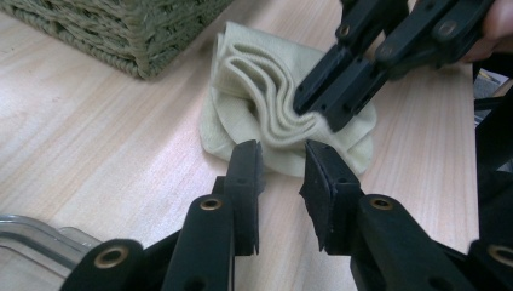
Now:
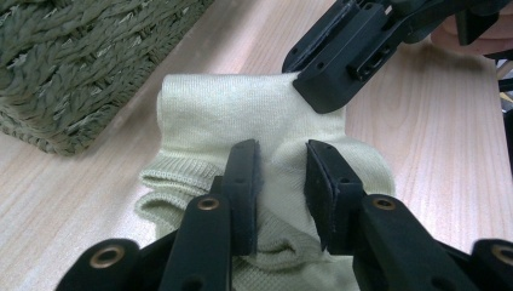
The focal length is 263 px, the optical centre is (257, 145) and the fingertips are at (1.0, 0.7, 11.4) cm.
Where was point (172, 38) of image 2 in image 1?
[216, 9]
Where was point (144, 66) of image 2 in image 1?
[197, 25]
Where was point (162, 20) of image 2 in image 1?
out of view
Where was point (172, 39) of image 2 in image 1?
[216, 10]
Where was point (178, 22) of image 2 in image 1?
out of view
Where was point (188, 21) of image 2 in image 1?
out of view
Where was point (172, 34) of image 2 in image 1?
[217, 6]
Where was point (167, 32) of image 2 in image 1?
[214, 3]
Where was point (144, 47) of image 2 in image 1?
[199, 10]
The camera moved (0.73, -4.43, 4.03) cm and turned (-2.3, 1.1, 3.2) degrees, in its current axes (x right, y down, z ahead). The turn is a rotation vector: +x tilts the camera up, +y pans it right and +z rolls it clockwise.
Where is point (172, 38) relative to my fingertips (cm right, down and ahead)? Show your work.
Same point in image 1: (216, 9)
Lens distortion: small
Without the rotation = (216, 9) rotated by (2.3, -1.1, -3.2) degrees = (202, -2)
Shift in y = -2 - 38 = -40 px
Pixels from centre = -2 - 145 = -147 px
Depth = (focal length * move down - pixels from centre * move ahead) / shift = (263 * (-4.43) - (-147) * 4.03) / (-40) = (-1165.09 - (-592.41)) / (-40) = -572.68 / (-40) = 14.3 cm
Right of the camera = (x - centre x) * depth / focal length = (172 - 257) * 14.3 / 263 = -4.6 cm
Down from the camera = (y - centre y) * depth / focal length = (38 - 145) * 14.3 / 263 = -5.8 cm
From the fingertips = (right, down, depth) - fingertips = (-4.6, -5.8, 14.3) - (1.0, 0.7, 11.4) = (-5.6, -6.5, 2.9) cm
Between the fingers? no
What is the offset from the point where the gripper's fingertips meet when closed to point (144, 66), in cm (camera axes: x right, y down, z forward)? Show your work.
Same point in image 1: (197, 25)
Lens distortion: small
Without the rotation = (197, 25) rotated by (2.3, -1.1, -3.2) degrees = (183, 15)
Shift in y = 15 - 66 = -51 px
Pixels from centre = 15 - 145 = -130 px
Depth = (focal length * move down - pixels from centre * move ahead) / shift = (263 * (-4.43) - (-130) * 4.03) / (-51) = (-1165.09 - (-523.9)) / (-51) = -641.19 / (-51) = 12.6 cm
Right of the camera = (x - centre x) * depth / focal length = (144 - 257) * 12.6 / 263 = -5.4 cm
Down from the camera = (y - centre y) * depth / focal length = (66 - 145) * 12.6 / 263 = -3.8 cm
From the fingertips = (right, down, depth) - fingertips = (-5.4, -3.8, 12.6) - (1.0, 0.7, 11.4) = (-6.4, -4.5, 1.2) cm
Between the fingers? no
